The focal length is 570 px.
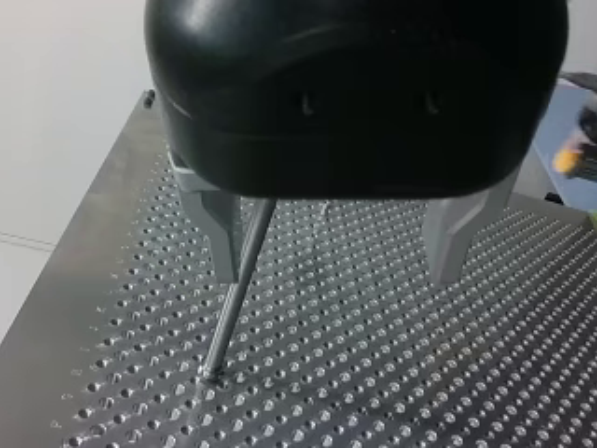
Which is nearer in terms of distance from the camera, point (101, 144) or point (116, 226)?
point (116, 226)

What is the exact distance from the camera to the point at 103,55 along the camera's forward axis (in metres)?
1.187

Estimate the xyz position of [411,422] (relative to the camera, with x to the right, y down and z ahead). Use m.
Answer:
(0.081, 0.142, 0.403)

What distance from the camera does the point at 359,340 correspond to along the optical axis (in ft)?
1.517

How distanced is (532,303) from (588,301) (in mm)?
91

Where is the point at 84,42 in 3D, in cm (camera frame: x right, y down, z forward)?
(-43.6, -37.1, 117.0)

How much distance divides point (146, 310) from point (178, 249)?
0.272ft

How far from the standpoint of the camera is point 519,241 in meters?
0.728

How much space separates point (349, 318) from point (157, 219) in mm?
196

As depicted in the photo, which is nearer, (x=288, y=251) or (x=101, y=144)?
(x=288, y=251)

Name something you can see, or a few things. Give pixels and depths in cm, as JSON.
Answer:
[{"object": "upright post", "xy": [232, 299], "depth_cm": 34.7}]

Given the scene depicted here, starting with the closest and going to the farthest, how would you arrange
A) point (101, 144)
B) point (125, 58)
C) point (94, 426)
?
point (94, 426), point (125, 58), point (101, 144)

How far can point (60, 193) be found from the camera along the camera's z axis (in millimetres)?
1362

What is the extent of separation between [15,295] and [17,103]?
43.1 centimetres

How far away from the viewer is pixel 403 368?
0.450 meters

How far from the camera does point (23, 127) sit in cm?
126.4

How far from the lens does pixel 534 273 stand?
0.662 metres

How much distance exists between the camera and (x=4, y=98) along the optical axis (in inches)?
48.21
